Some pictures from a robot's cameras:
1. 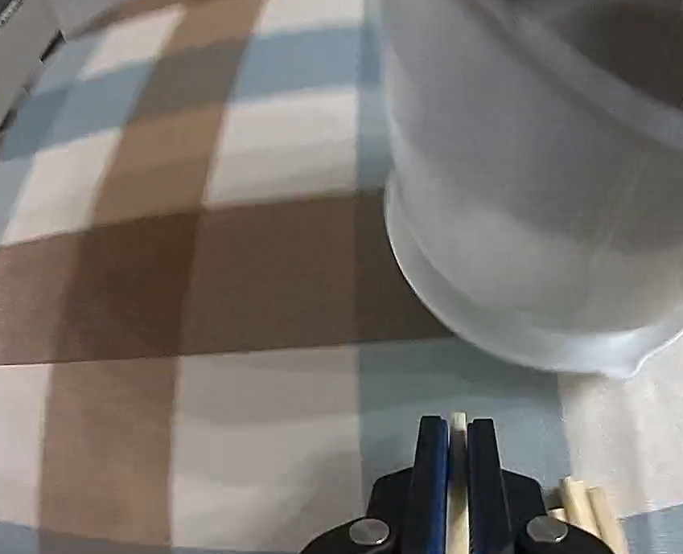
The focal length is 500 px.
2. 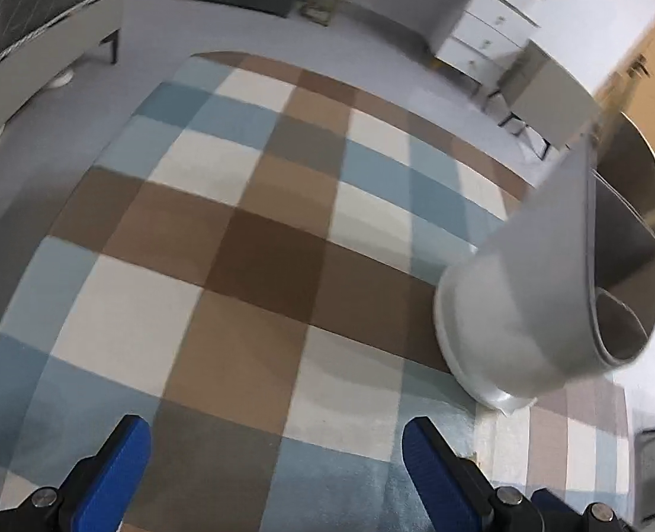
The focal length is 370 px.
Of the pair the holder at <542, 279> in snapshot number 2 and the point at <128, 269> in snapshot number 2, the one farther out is the point at <128, 269> in snapshot number 2.
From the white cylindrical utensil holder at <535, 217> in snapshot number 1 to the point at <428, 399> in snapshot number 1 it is 8 centimetres.
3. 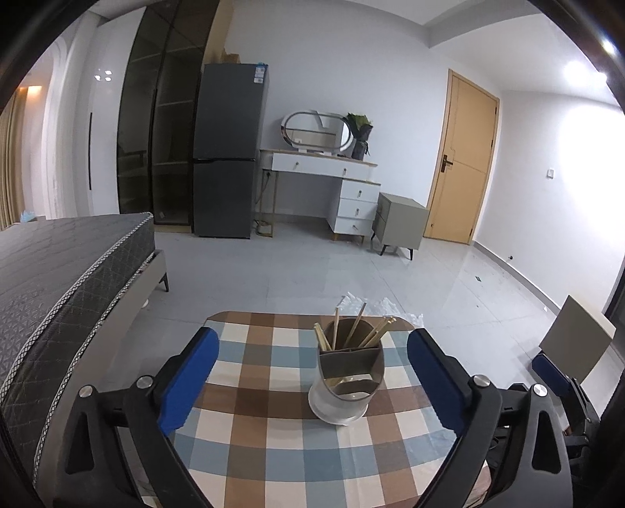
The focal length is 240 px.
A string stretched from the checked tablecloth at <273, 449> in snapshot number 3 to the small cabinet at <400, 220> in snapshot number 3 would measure 184 centimetres.
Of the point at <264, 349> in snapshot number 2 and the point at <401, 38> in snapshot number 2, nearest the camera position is the point at <264, 349> in snapshot number 2.
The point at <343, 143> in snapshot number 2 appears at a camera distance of 31 centimetres.
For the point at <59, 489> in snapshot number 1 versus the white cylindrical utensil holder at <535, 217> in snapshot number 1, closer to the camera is the white cylindrical utensil holder at <535, 217> in snapshot number 1.
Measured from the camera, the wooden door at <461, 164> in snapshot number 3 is 230 centimetres away.
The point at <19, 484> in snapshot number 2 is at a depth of 10 centimetres.
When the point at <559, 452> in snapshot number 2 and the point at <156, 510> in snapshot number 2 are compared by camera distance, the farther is the point at <559, 452> in snapshot number 2.
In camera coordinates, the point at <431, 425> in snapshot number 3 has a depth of 37 centimetres.
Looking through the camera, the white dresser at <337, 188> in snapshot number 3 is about 202 centimetres away.
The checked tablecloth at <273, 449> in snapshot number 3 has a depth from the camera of 32 centimetres.
